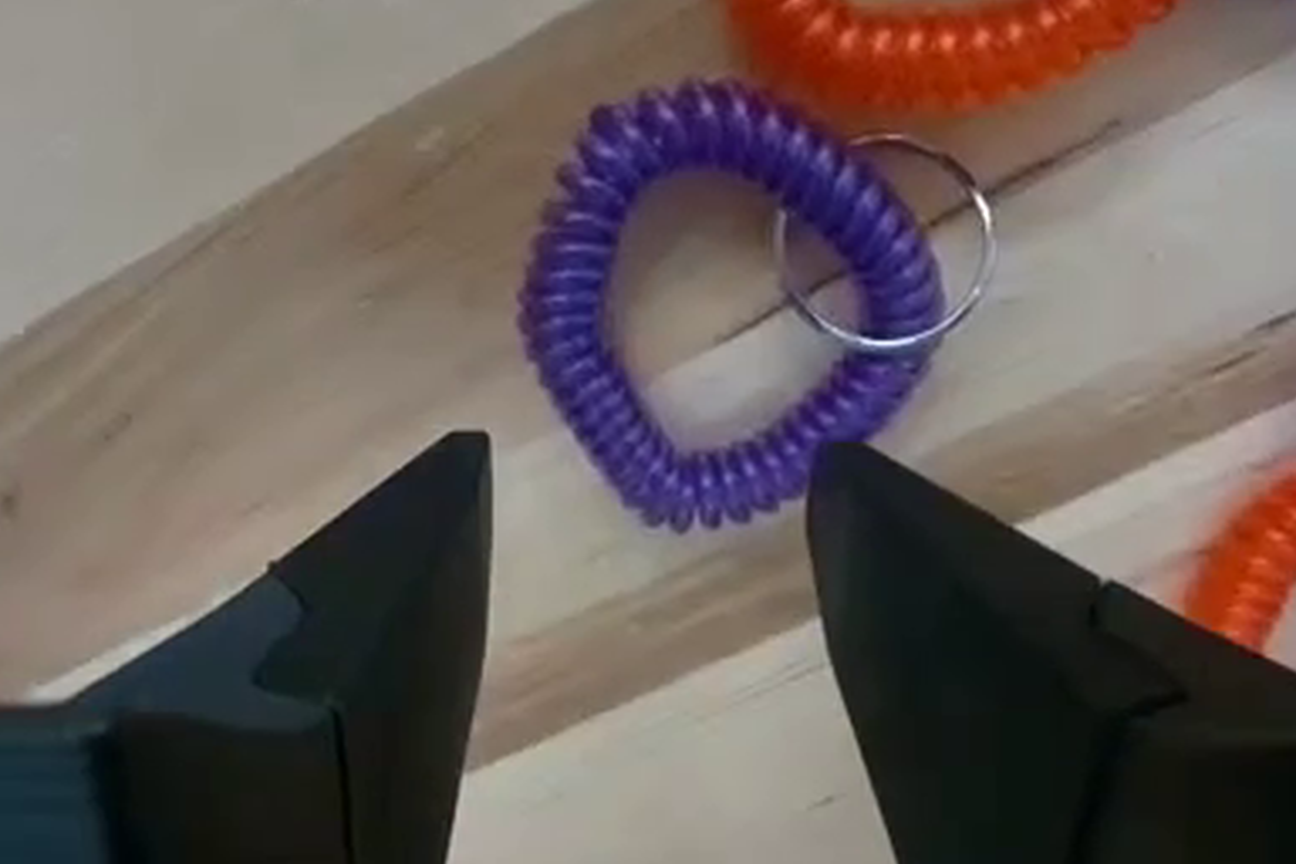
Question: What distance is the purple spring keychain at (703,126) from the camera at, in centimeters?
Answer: 11.6

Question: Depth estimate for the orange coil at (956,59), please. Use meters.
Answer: 0.109

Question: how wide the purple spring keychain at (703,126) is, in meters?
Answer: 0.048

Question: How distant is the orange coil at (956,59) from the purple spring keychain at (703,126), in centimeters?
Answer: 2.6

